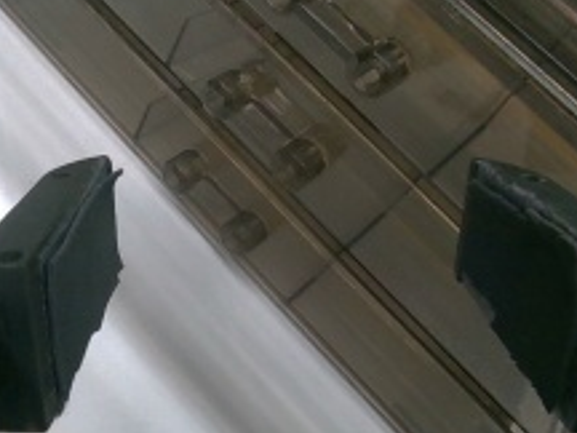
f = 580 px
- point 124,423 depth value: 14.4 centimetres
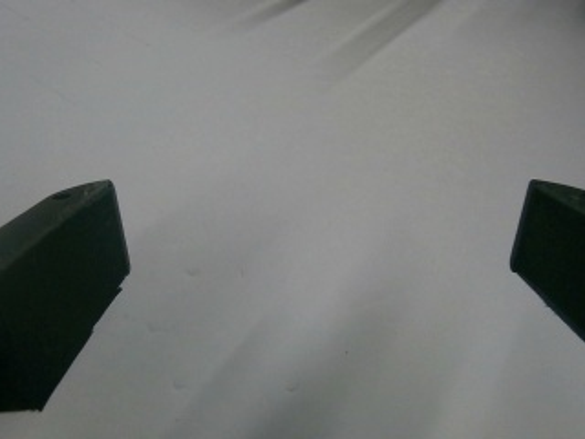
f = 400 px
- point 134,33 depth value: 23.1 centimetres
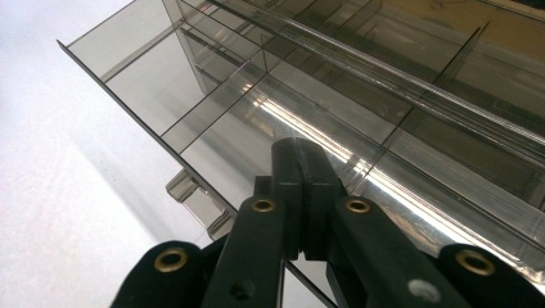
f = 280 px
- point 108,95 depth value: 25.3 centimetres
